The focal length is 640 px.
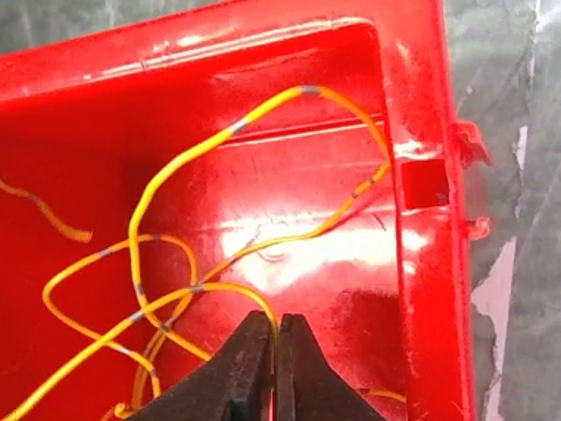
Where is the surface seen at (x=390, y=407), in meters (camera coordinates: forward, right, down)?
(0.169, 0.030, 0.053)

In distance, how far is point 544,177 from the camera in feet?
0.530

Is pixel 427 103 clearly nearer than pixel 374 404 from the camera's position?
Yes

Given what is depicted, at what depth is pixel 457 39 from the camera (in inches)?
6.71

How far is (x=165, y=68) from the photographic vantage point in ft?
0.374

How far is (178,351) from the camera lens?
0.191 metres

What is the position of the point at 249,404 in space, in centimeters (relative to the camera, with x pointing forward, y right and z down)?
(9.4, -0.5, 2.9)

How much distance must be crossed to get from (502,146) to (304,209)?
0.055 meters

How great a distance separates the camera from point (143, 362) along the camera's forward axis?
0.610 feet

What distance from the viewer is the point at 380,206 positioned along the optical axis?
0.562ft

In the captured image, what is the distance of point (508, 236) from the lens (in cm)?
16.4

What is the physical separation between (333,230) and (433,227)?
81 mm

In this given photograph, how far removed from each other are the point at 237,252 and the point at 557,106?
9.4 cm

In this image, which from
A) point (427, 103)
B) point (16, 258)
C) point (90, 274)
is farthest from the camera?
point (90, 274)

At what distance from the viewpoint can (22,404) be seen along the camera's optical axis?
0.500 ft

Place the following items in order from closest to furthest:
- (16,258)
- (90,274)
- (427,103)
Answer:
(427,103), (16,258), (90,274)

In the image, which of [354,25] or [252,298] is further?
[252,298]

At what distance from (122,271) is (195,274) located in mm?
21

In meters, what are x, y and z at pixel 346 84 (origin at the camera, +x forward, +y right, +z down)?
(0.127, 0.013, -0.025)

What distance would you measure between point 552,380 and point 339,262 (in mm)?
63

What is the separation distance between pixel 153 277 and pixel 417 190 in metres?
0.118

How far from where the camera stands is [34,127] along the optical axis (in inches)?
5.61

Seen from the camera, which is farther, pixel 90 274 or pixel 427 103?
pixel 90 274
